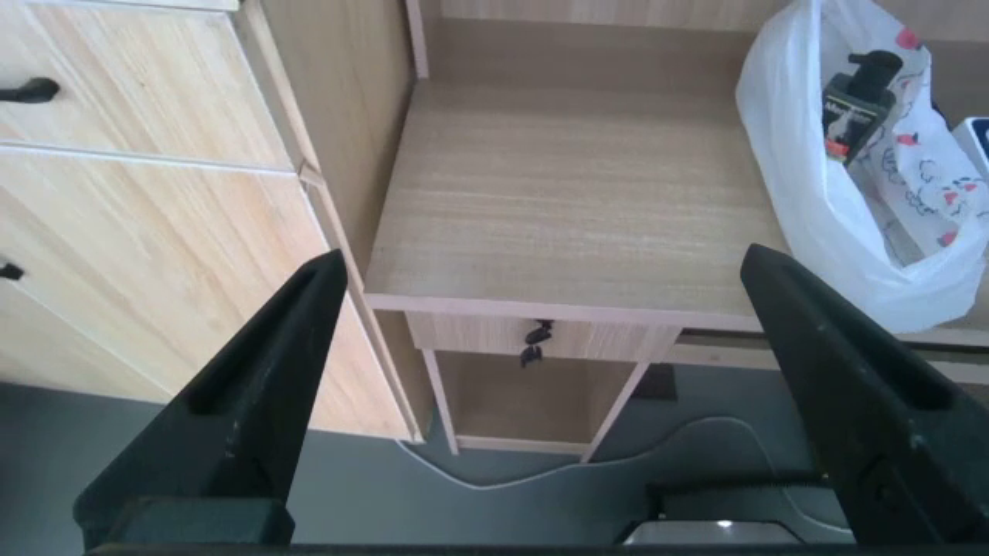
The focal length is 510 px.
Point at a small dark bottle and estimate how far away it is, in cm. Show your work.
Location: (859, 101)
Opposite edges: (830, 81), (883, 121)
Size in the image = √((883 - 830)² + (121 - 81)²) = 66 px
Actual size ≈ 6.3 cm
Depth = focal length · actual size / size in the image = 510 · 6.3 / 66 = 48.7 cm
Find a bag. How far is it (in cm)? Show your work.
Location: (912, 170)
Opposite edges: (772, 204), (946, 129)
Size in the image = √((946 - 772)² + (204 - 129)²) = 189 px
Actual size ≈ 19.5 cm
Depth = focal length · actual size / size in the image = 510 · 19.5 / 189 = 52.6 cm
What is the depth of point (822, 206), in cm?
40.6
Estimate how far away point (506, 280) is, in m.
0.49
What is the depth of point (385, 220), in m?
0.53
